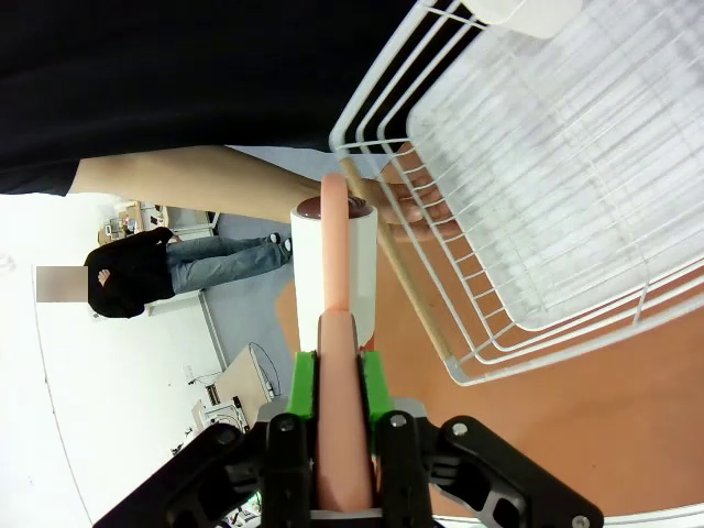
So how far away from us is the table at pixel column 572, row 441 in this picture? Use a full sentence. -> The table at pixel column 572, row 441 has a depth from the camera of 41.2cm.
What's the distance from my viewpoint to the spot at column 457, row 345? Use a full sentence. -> Seen from the camera, the spot at column 457, row 345 lies at a depth of 56.3cm.
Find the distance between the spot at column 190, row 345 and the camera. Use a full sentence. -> The spot at column 190, row 345 appears at a camera distance of 438.4cm.
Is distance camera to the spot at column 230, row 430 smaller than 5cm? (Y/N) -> N
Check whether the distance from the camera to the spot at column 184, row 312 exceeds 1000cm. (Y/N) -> N
